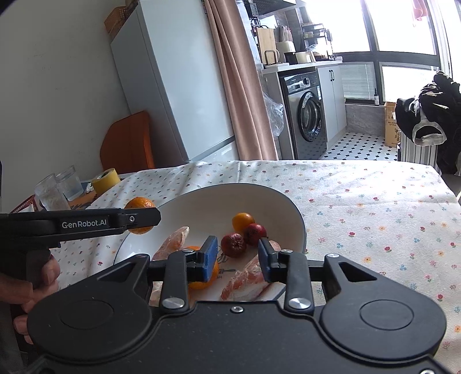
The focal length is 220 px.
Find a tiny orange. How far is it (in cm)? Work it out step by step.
Location: (241, 221)
Endpoints: (233, 228), (250, 214)
Span in pixels = sqrt((250 - 233)^2 + (228 - 214)^2) = 22 px
True span ≈ 2.4 cm
Depth = focal length * true span / span in pixels = 220 * 2.4 / 22 = 24.0 cm
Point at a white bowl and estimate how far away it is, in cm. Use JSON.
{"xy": [207, 209], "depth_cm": 27.9}
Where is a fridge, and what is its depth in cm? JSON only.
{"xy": [164, 52], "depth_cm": 78.7}
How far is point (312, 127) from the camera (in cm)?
171.6
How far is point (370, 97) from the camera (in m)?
2.017
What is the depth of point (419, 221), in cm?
17.9
